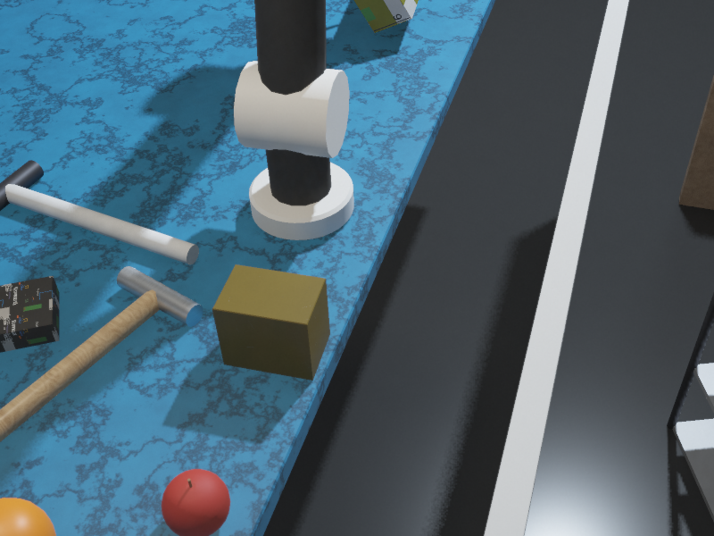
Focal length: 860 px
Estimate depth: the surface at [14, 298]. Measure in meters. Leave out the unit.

0.950

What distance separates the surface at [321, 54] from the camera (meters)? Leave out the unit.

0.940

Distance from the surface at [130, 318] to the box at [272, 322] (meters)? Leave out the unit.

0.186

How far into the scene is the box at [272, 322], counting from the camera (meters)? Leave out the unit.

0.840

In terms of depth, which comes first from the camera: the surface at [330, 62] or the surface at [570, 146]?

surface at [330, 62]

